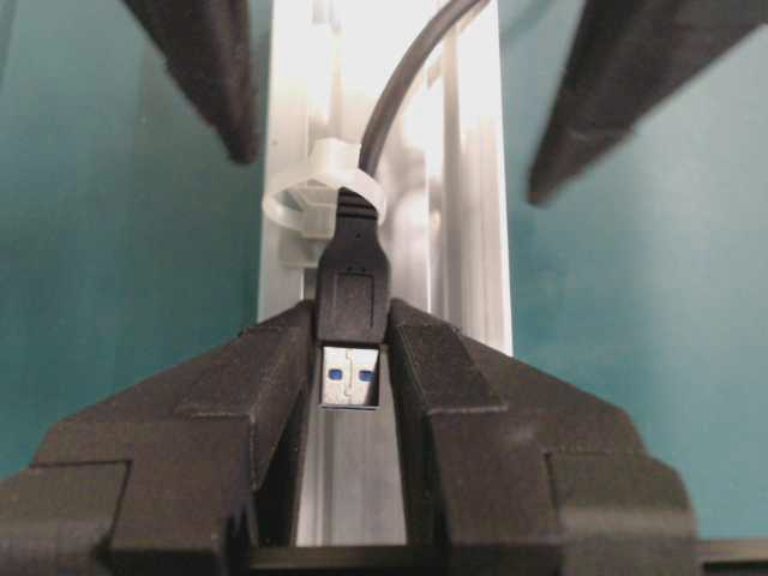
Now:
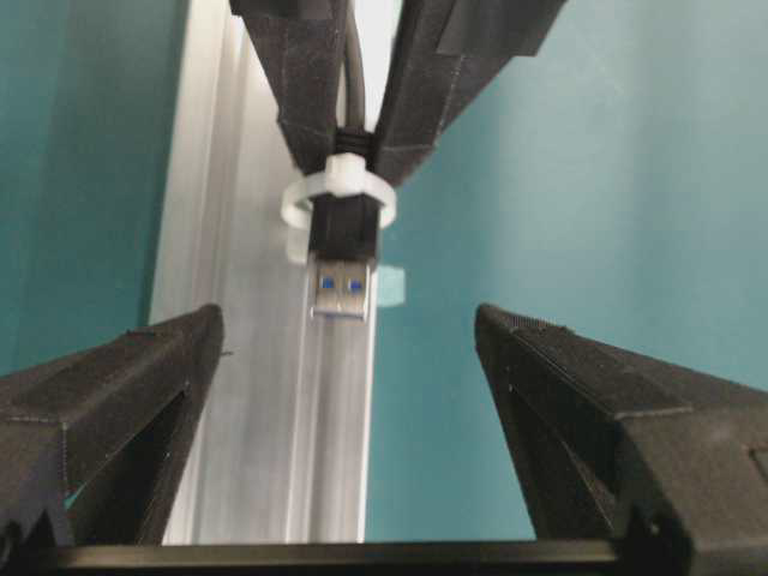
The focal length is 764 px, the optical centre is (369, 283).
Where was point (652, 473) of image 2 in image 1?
on the gripper
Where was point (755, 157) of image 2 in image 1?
out of view
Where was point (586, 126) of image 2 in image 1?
out of view
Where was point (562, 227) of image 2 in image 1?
out of view
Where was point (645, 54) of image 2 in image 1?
out of view
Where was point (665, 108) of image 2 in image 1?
out of view
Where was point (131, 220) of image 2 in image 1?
out of view
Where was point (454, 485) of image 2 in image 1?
out of view
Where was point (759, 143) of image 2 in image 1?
out of view
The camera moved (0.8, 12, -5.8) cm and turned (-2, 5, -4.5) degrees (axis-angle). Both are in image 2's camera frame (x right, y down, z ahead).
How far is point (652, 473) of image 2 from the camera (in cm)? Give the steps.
In image 1: it moves with the camera, so can't triangulate
Estimated depth ~ 7.7 cm
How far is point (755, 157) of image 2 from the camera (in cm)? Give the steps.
In image 1: out of view, so can't triangulate
Estimated depth ~ 25.3 cm
